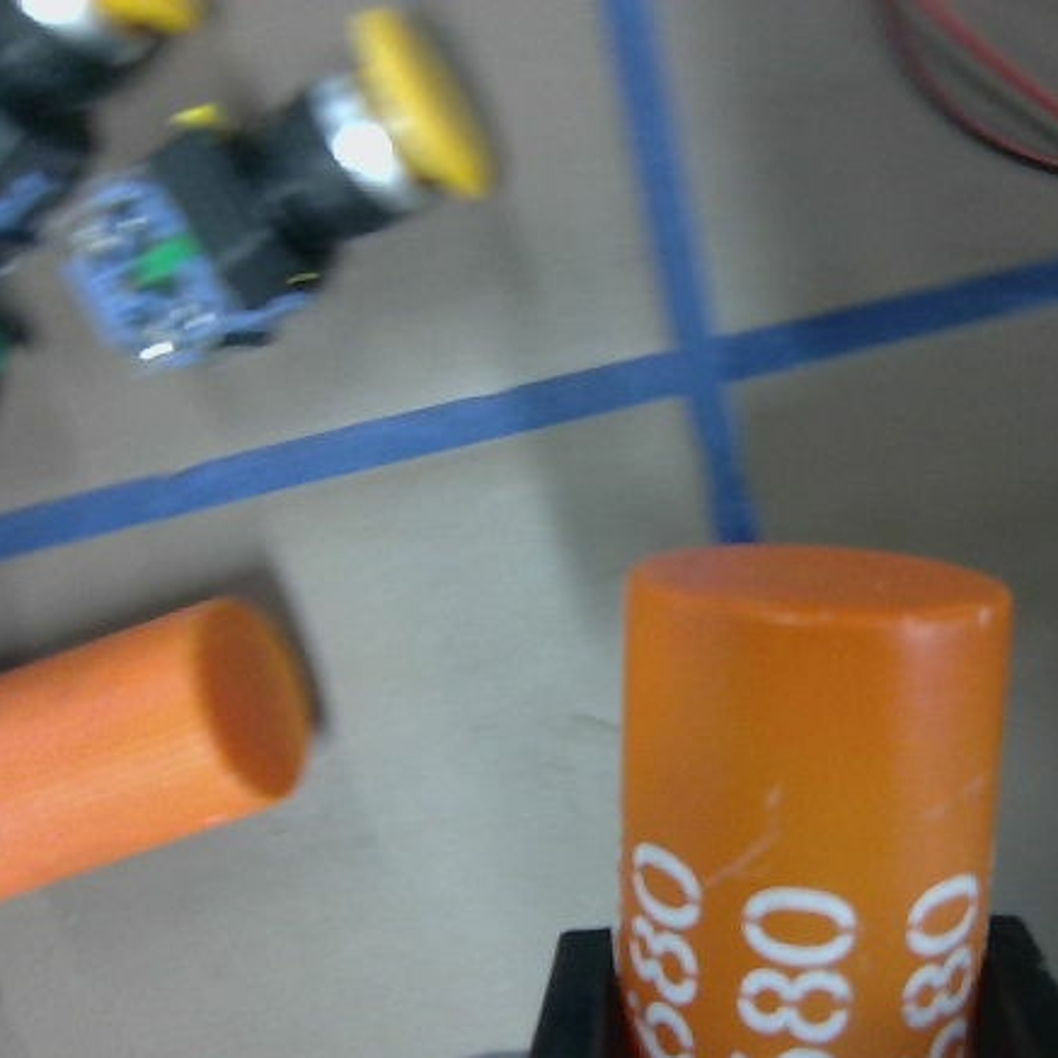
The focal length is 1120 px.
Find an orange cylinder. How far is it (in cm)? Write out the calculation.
Position in the image: (812, 802)
Edges: (623, 851), (994, 863)
Span in pixels = sqrt((994 - 623)^2 + (863 - 851)^2) = 371 px
Physical span: about 4.3 cm
Depth = focal length * physical span / span in pixels = 1120 * 4.3 / 371 = 13.0 cm
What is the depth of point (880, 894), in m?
0.121
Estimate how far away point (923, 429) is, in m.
0.251
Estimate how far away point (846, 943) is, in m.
0.122
